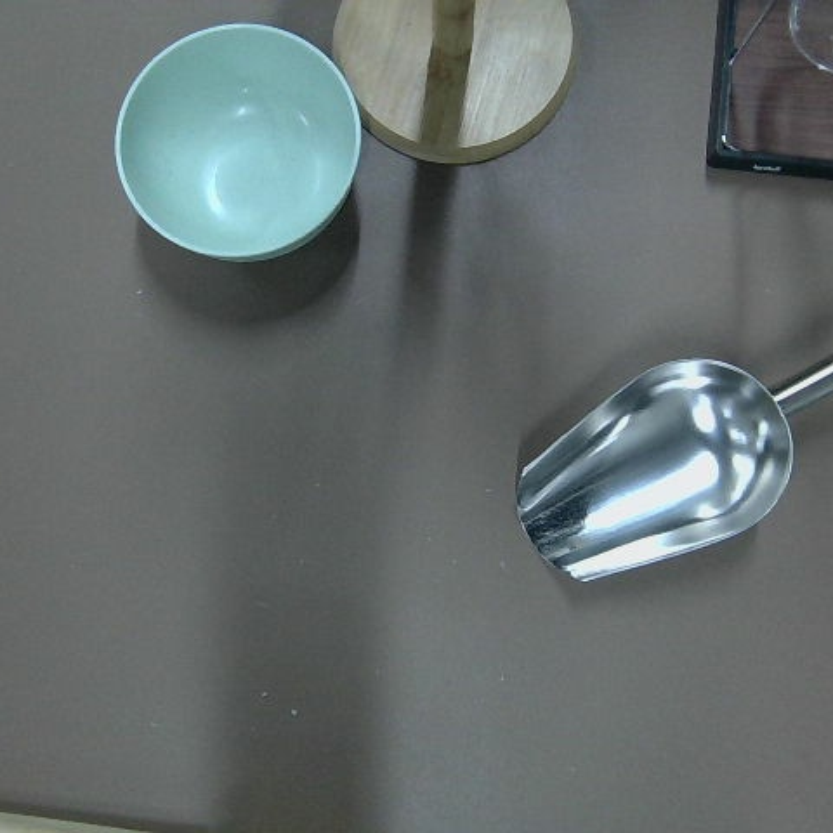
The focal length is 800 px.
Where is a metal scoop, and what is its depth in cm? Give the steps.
Position in the image: (677, 464)
Opposite edges: (706, 360), (766, 511)
Span in the image = sqrt((766 - 706)^2 + (511 - 360)^2) = 162 px
Physical span: about 8.6 cm
Distance from the camera = focal length * physical span / span in the image = 800 * 8.6 / 162 = 42.5 cm
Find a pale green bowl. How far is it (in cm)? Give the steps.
Position in the image: (236, 129)
Opposite edges: (117, 142), (360, 142)
Span in the image = 360 - 117 = 243 px
Physical span: about 13.4 cm
Distance from the camera = focal length * physical span / span in the image = 800 * 13.4 / 243 = 44.1 cm
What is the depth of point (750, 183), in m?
0.48
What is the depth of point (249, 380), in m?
0.47
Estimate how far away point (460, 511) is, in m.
0.46
